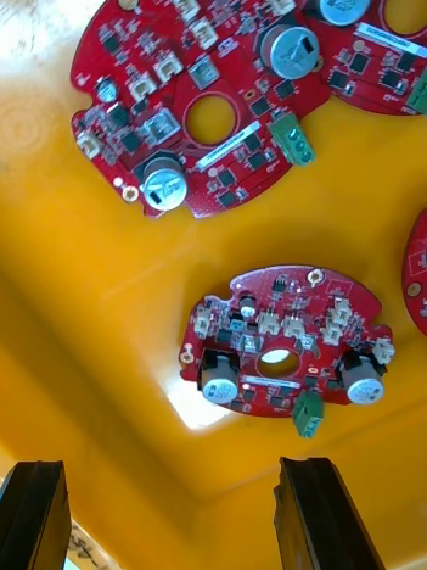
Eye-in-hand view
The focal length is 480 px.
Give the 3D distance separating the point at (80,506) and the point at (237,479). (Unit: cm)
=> About 10.5 cm.
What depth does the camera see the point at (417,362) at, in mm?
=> About 239 mm.
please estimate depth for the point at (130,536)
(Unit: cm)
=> About 20.9 cm.
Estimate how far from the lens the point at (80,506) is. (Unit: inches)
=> About 7.4 in.
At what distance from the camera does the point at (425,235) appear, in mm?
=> About 192 mm.
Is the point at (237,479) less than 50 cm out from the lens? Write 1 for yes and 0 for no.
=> 1
